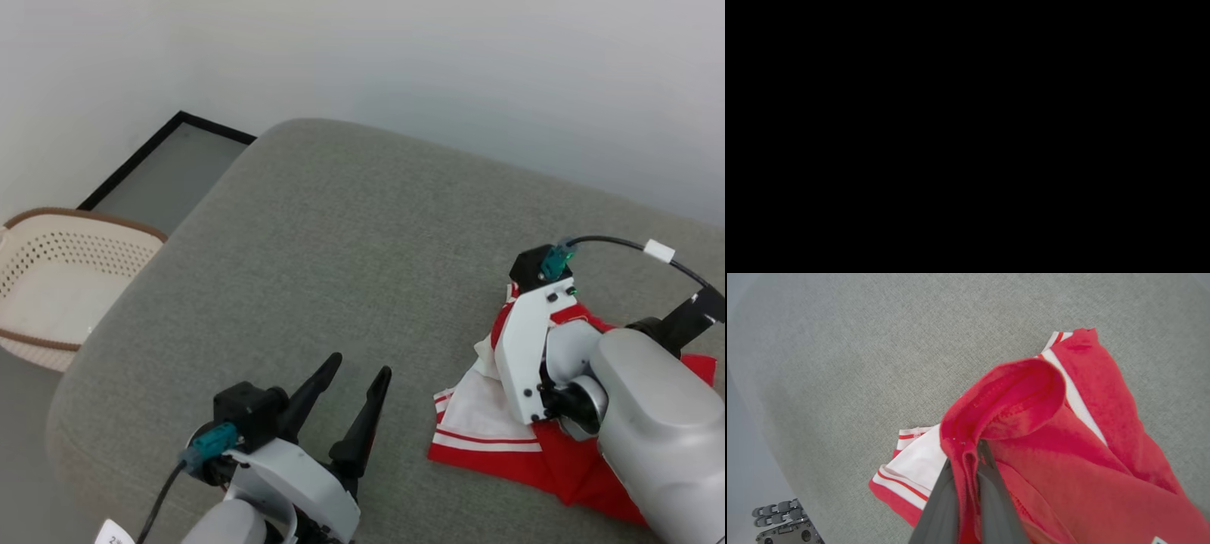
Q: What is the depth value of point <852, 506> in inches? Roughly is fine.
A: 6 inches
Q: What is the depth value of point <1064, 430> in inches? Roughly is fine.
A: 5 inches
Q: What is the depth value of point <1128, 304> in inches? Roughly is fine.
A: 7 inches
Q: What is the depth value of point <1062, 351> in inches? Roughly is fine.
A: 6 inches
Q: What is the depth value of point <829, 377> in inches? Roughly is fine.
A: 7 inches
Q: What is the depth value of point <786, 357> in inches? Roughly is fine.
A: 8 inches
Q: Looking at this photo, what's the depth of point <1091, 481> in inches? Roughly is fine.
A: 5 inches
